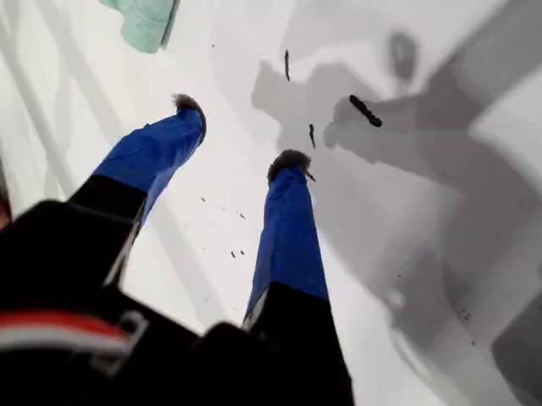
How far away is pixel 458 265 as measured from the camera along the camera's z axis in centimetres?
12.9

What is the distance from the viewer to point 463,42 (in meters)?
0.109

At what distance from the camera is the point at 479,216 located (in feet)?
0.393
